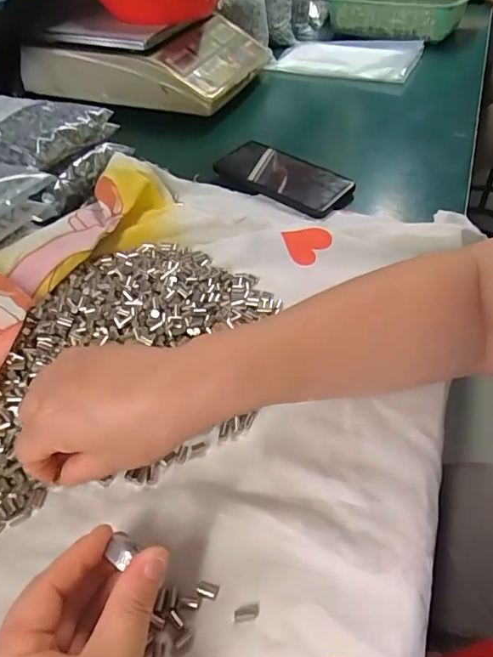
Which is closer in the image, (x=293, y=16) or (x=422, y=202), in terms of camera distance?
(x=422, y=202)

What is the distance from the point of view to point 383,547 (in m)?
0.281

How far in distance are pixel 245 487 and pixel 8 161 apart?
1.179 ft

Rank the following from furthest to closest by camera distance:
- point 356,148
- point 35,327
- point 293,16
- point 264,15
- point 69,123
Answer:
point 293,16 > point 264,15 > point 356,148 > point 69,123 > point 35,327

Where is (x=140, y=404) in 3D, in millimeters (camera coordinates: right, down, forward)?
(-55, 39, 262)

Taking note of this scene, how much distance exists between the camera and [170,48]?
687 mm

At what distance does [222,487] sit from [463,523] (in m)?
0.252

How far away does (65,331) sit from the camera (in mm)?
394

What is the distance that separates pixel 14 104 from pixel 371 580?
53.3 cm

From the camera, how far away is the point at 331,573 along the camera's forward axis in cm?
27.4

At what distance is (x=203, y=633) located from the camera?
0.260 m

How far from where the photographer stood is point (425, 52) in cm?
88.5

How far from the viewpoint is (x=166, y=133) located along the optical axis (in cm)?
75.5

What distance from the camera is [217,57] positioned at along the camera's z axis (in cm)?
72.4

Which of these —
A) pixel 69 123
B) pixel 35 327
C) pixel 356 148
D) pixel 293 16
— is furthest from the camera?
pixel 293 16

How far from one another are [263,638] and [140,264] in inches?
12.39

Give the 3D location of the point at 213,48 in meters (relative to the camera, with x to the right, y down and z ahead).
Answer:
(-0.051, -0.439, 0.744)

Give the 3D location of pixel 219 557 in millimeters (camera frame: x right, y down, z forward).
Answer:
(-14, 128, 283)

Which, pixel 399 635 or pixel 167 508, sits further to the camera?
pixel 167 508

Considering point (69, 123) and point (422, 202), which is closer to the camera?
point (69, 123)

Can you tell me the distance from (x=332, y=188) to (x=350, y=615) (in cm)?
42.0

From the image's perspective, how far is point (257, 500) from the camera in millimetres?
304

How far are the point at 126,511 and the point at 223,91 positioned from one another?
0.596 meters
